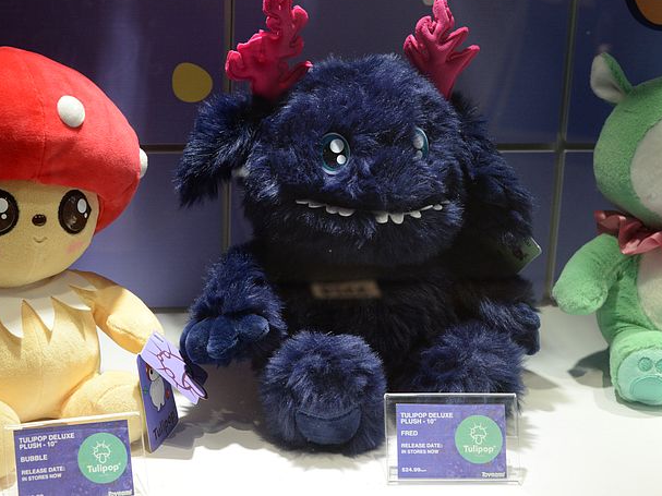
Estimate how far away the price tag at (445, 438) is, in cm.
75.1
